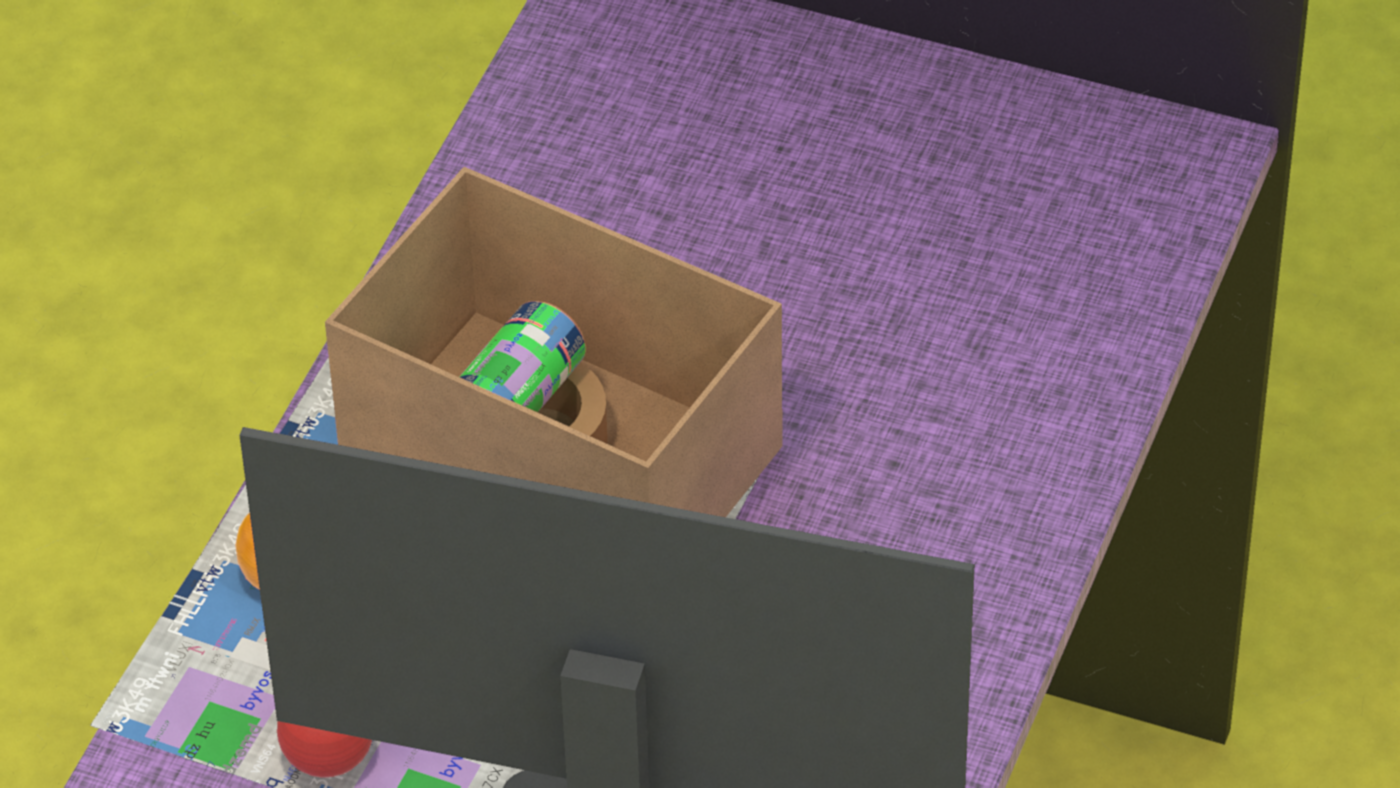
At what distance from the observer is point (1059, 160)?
162.81 inches

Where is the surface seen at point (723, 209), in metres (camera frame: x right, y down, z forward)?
(0.020, -0.157, 4.102)

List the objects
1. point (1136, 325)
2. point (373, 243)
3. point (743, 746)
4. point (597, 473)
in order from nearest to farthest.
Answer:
point (743, 746)
point (597, 473)
point (1136, 325)
point (373, 243)

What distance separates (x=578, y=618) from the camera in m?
3.395

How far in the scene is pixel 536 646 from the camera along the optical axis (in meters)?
3.432

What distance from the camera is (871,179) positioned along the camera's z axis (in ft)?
13.529

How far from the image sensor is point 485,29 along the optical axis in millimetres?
5502

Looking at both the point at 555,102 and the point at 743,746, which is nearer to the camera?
the point at 743,746

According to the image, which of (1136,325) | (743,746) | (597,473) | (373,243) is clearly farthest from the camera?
(373,243)

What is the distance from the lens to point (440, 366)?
3.981 m

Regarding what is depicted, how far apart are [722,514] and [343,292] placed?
1441 millimetres

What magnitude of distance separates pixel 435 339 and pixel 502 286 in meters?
0.071

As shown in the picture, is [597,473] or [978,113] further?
[978,113]

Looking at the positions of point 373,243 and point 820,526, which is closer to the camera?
point 820,526

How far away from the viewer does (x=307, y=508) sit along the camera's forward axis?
338.3 cm

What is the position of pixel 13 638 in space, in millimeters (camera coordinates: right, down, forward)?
(-701, 250, 4910)

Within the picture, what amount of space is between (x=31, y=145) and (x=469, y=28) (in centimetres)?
51.8

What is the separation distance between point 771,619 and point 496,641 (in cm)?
22.0

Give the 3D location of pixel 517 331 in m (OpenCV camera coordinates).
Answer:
(-0.146, -0.050, 3.851)

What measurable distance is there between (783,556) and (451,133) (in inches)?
38.71

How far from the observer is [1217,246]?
4.064 meters

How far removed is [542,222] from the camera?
12.751 feet

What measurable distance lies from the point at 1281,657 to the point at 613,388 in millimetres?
1153
